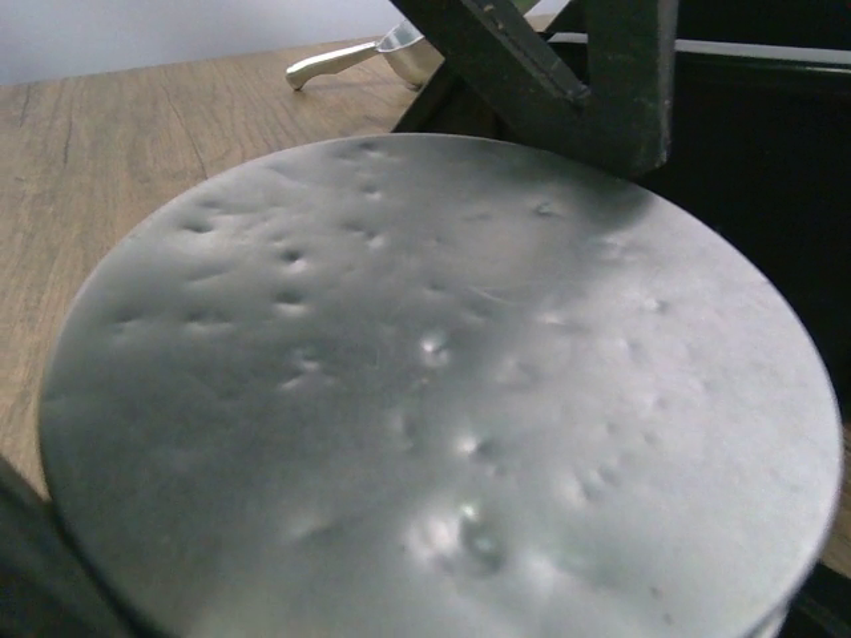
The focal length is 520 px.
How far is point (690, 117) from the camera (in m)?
0.105
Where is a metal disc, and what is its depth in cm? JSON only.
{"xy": [412, 386], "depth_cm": 5.1}
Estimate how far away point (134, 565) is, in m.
0.040
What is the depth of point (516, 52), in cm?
8.2
